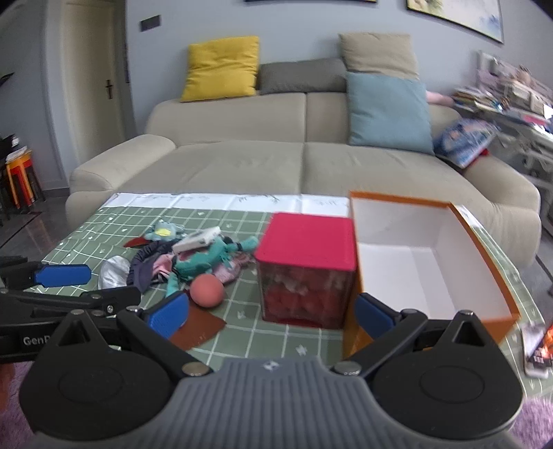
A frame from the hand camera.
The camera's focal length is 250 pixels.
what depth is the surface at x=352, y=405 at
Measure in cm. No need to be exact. 4 cm
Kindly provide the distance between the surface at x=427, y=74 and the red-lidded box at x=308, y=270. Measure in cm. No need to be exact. 156 cm
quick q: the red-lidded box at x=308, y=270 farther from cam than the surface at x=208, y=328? no
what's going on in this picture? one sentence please a black gripper is reaching over a green and white patterned surface with a pile of soft items, a red-topped box and an open bin with a white inside, with a beige sofa and cushions behind.
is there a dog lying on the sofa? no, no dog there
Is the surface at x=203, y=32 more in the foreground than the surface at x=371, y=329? no
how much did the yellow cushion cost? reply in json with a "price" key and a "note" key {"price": null, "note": "can't tell what it cost from a photo"}
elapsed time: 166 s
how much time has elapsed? 166 seconds
